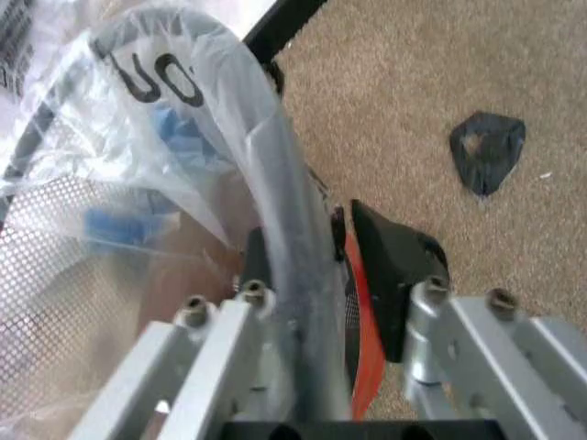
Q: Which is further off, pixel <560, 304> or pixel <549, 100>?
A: pixel <549, 100>
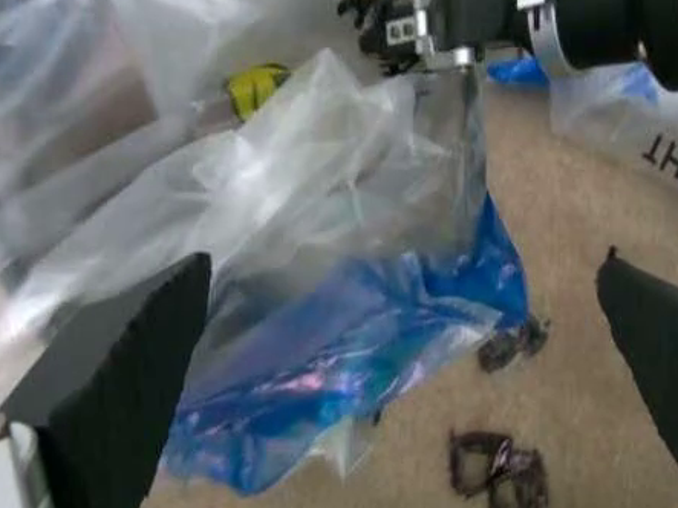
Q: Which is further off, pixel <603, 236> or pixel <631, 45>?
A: pixel <603, 236>
